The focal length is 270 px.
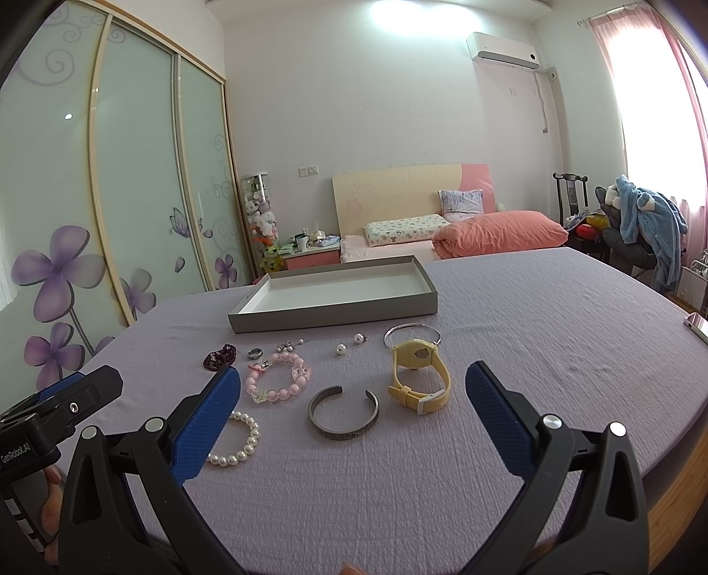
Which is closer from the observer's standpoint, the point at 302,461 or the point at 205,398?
the point at 205,398

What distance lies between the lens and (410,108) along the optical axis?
6.717ft

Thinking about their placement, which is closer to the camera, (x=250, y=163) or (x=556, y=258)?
(x=556, y=258)

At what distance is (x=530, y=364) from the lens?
0.244 metres

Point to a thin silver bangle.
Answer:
[412,334]

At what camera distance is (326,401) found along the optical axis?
254 mm

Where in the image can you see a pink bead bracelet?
(278, 377)

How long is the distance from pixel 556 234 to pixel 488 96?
1840 millimetres

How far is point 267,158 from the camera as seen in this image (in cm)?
218.8

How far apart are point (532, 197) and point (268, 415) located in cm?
306.6

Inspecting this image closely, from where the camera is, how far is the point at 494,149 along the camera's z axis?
2163 millimetres

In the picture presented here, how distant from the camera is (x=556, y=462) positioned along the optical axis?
43 mm

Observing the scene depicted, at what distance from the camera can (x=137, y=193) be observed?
1017mm

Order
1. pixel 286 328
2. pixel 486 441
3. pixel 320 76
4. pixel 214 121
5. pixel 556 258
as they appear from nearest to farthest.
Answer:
pixel 486 441, pixel 286 328, pixel 556 258, pixel 214 121, pixel 320 76

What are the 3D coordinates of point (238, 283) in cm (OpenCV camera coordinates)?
(-95.8, -3.5, 213.3)

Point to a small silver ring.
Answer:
[255, 353]

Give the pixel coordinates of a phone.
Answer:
[697,325]

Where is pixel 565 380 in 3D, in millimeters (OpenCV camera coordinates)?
(217, 95, 204)

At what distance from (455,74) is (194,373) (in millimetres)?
2953

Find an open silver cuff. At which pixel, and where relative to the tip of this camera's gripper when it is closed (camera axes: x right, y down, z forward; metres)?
(343,414), offset (-0.010, 0.082, 0.107)

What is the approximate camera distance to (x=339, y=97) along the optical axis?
79.24 inches

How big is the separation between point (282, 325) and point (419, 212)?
2.144 metres

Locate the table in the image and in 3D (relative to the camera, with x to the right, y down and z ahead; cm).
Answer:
(553, 310), at (30.0, 3.4, 32.7)
